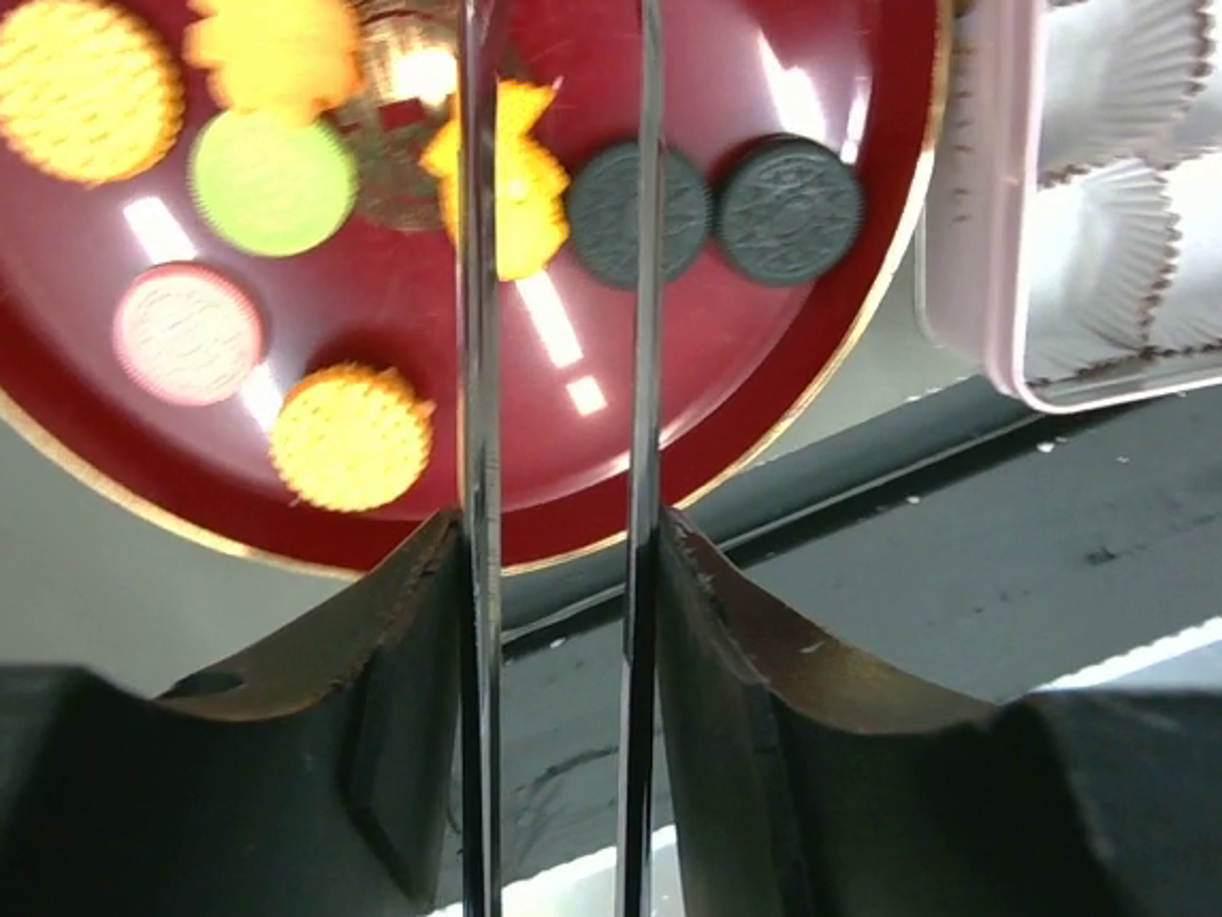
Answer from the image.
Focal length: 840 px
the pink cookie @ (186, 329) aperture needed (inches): 1.7
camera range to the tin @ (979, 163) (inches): 9.1
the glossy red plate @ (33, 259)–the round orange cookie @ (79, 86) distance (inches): 2.3
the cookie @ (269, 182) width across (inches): 1.9
